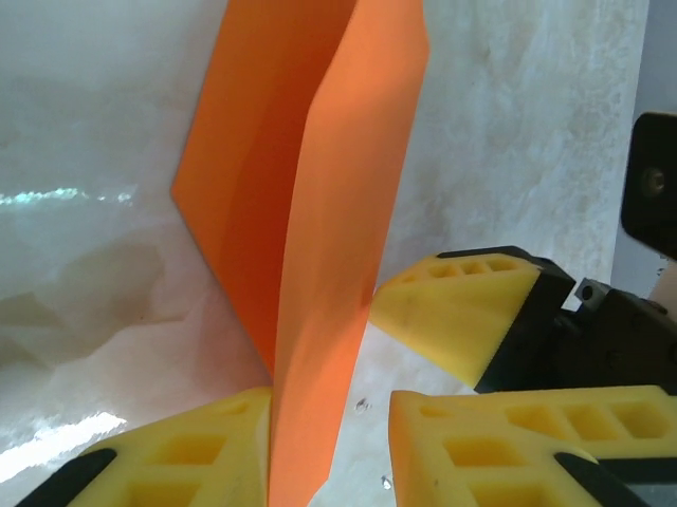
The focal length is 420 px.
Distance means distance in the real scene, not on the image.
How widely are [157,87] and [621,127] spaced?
0.514 meters

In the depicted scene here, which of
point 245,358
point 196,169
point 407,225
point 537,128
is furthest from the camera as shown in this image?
point 537,128

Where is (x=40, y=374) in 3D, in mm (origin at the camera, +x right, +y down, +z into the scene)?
(-70, 28, 99)

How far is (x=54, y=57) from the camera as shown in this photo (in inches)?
3.57

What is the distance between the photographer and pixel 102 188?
0.102 m

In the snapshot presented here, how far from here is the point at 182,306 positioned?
4.81 inches

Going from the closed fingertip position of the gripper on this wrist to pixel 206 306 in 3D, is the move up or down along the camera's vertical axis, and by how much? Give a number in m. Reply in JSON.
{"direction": "up", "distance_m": 0.019}

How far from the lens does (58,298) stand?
0.325ft

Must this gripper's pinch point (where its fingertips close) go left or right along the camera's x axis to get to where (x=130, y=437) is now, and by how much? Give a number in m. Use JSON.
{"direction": "left", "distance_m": 0.034}

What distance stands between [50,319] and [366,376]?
0.130 m

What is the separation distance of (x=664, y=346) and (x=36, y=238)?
0.522ft

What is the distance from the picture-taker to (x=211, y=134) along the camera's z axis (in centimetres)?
11.7

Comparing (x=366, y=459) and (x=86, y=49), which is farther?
(x=366, y=459)

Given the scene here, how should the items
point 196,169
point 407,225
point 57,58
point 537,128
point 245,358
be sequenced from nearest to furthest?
point 57,58, point 196,169, point 245,358, point 407,225, point 537,128

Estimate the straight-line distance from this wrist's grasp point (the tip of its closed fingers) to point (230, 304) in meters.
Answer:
0.055

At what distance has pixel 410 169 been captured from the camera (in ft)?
0.625

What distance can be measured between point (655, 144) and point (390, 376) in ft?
0.465

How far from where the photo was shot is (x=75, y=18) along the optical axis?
9.3cm

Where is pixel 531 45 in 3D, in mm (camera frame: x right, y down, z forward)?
(126, -134, 260)

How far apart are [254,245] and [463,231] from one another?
14.4cm

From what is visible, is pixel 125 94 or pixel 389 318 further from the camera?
pixel 389 318

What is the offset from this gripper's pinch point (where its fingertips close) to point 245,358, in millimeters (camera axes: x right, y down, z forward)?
(-30, 0, 48)

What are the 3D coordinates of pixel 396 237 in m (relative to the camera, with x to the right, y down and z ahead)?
(0.029, -0.009, 0.191)

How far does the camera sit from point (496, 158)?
25.0 cm

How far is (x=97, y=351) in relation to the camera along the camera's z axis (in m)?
0.107

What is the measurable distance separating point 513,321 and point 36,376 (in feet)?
0.480

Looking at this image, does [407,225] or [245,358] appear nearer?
[245,358]
